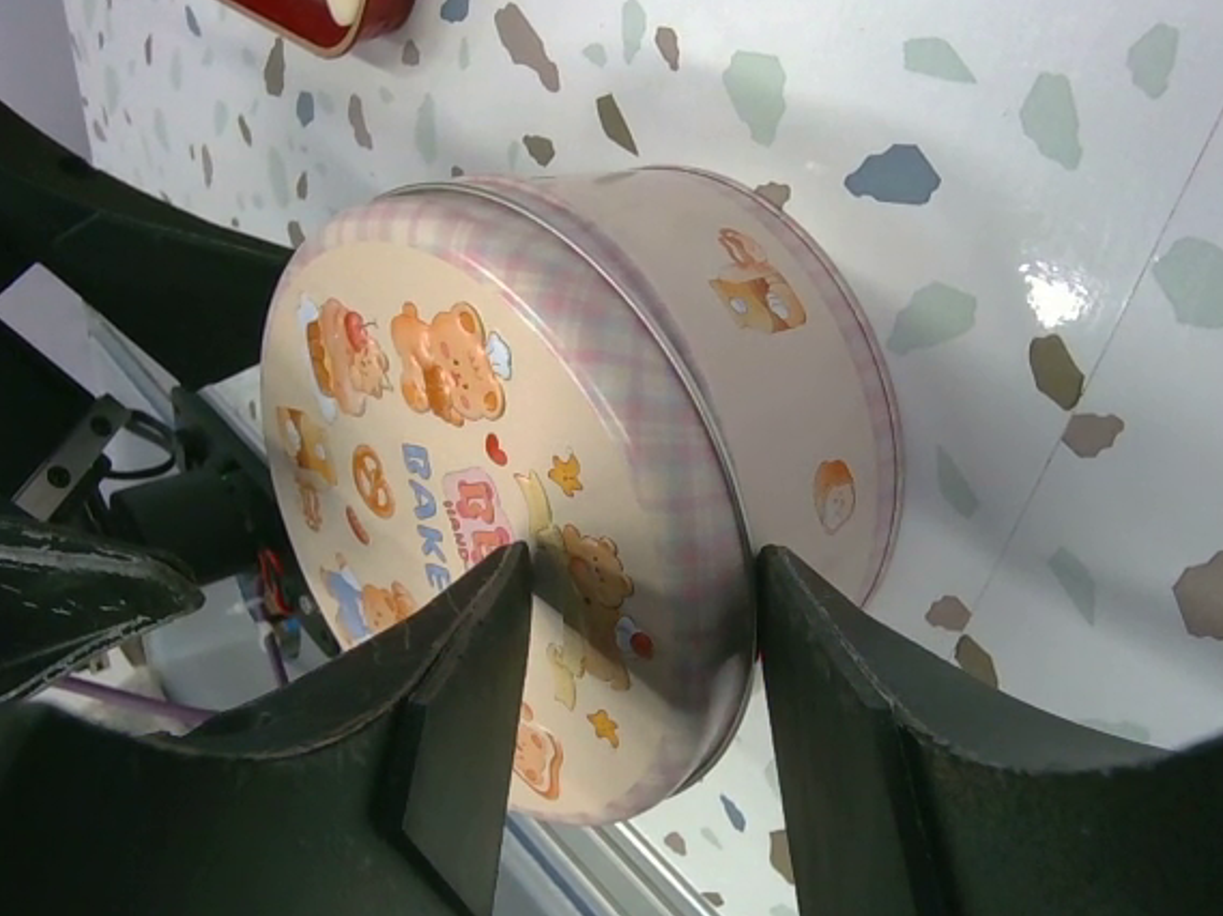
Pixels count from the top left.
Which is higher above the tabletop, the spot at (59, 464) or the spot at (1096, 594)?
The one that's higher is the spot at (59, 464).
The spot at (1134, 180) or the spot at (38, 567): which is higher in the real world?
Of the spot at (1134, 180) and the spot at (38, 567), the spot at (38, 567) is higher.
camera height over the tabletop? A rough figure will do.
The lens's height over the tabletop is 6 inches.
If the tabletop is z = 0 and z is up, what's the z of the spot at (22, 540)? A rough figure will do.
Relative to the tabletop, the height of the spot at (22, 540) is 6 inches.
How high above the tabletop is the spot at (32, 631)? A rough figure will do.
Relative to the tabletop, the height of the spot at (32, 631) is 6 inches.
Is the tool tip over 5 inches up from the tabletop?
no
